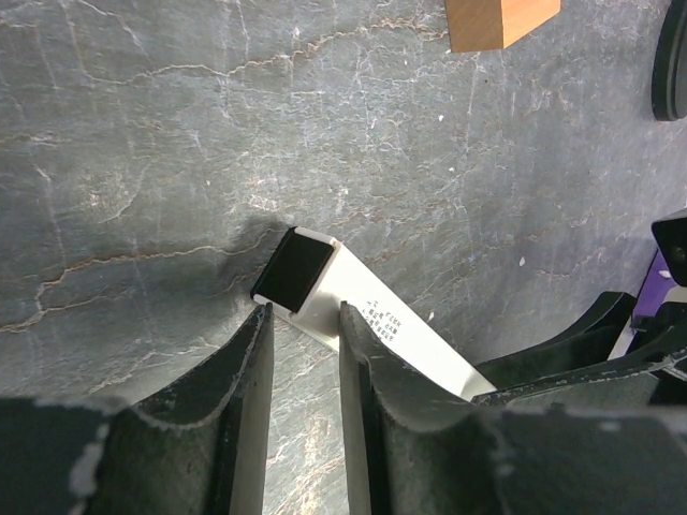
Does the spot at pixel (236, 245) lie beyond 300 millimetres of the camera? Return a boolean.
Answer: False
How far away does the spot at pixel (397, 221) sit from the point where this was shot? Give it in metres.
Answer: Maybe 0.202 metres.
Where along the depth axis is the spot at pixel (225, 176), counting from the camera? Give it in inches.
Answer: Roughly 5.4 inches from the viewpoint.
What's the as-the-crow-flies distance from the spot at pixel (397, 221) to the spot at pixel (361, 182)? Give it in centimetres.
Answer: Roughly 3.1 centimetres in a straight line.
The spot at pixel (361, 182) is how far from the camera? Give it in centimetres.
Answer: I'd say 18.0 centimetres.
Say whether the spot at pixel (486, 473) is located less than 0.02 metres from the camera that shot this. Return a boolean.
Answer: False
